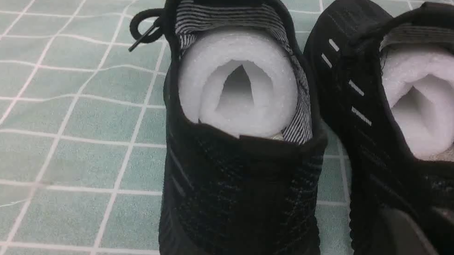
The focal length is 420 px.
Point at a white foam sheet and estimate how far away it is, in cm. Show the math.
Pixel: (434, 87)
Opposite edges: (427, 45), (446, 150)
Size in the image = sqrt((446 - 427)^2 + (150 - 45)^2) = 107 px
Real size ≈ 6.7 cm
Distance from the camera = focal length * real size / size in the image = 420 * 6.7 / 107 = 26.3 cm
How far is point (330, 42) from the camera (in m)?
0.309
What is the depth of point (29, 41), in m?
0.377
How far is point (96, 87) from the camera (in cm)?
33.7
